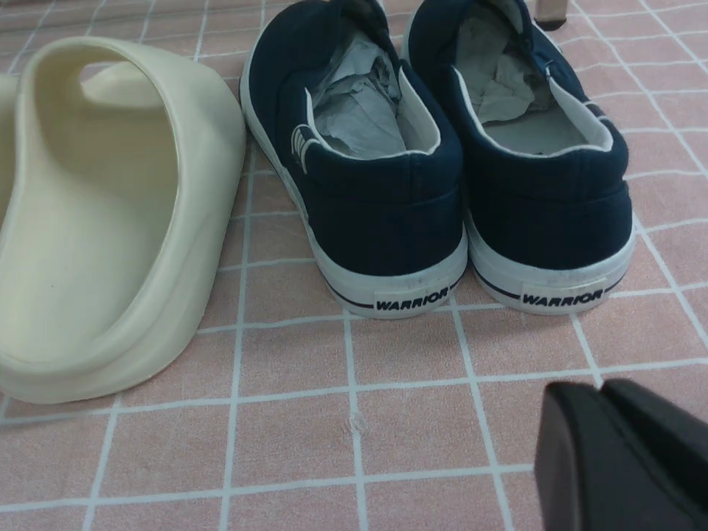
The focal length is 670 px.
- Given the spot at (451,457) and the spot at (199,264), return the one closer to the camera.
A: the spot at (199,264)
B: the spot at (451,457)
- B
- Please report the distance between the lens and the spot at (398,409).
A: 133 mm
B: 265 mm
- B
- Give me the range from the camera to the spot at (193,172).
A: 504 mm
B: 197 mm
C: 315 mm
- C
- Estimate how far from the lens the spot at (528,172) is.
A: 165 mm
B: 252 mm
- B
